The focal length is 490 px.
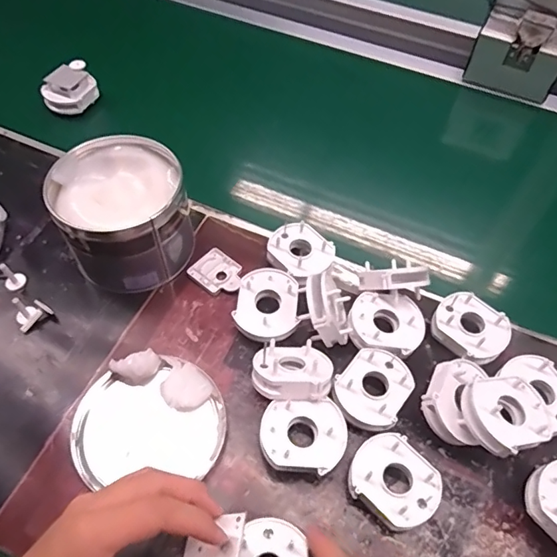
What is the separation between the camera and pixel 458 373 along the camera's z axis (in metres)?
0.42

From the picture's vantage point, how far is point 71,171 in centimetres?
49.2

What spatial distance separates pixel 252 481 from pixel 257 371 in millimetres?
91

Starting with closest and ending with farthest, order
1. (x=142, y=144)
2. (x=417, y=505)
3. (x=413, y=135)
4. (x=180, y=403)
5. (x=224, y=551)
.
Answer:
(x=224, y=551) → (x=417, y=505) → (x=180, y=403) → (x=142, y=144) → (x=413, y=135)

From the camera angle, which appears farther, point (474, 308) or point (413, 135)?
point (413, 135)

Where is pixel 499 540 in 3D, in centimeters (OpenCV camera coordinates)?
(17.8, 21.0, 39.2)

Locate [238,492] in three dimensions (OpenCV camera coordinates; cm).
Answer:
(-3.4, 17.9, 40.8)

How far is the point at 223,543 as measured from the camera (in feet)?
1.01

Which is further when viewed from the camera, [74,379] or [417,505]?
[74,379]

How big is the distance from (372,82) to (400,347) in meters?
0.62

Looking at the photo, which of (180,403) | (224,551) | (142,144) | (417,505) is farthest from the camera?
(142,144)

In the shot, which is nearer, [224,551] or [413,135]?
[224,551]

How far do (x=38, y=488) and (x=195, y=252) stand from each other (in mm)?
269

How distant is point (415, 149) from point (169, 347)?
661mm

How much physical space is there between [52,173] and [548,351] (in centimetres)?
52.6

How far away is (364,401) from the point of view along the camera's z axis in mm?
429

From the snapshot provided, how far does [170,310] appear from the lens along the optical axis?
1.648 feet

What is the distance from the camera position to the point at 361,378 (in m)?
0.44

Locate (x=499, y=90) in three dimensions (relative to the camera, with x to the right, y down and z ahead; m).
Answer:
(0.336, -0.286, 0.742)

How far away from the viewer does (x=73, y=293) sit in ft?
1.69

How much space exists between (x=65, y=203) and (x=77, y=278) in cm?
8.4

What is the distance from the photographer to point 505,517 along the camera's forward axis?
40.3 centimetres

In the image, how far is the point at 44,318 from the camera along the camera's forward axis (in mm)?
493
